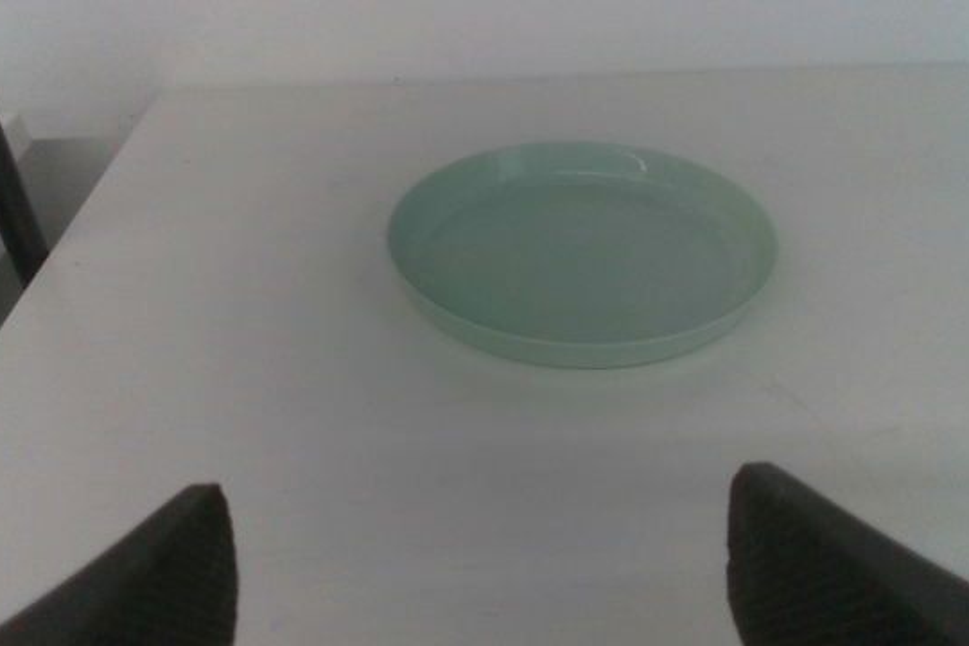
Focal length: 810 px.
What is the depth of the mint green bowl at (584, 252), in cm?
38.8
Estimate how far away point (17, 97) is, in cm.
60.1
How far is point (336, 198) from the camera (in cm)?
47.1
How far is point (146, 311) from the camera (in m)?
0.39
